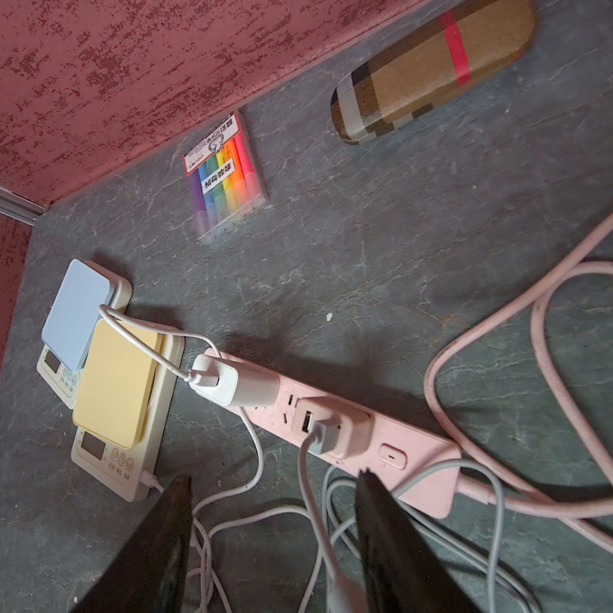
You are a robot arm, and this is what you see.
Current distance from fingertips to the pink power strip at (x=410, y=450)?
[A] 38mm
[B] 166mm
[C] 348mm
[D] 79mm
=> B
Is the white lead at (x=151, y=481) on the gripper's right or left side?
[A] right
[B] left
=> B
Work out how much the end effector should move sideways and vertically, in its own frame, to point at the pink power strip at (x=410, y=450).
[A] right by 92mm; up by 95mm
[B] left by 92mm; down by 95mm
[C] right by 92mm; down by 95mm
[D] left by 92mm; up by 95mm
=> C
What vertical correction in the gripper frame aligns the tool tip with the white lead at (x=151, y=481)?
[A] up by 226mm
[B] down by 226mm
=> B
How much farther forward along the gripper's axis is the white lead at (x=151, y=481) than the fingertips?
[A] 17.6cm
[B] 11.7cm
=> A
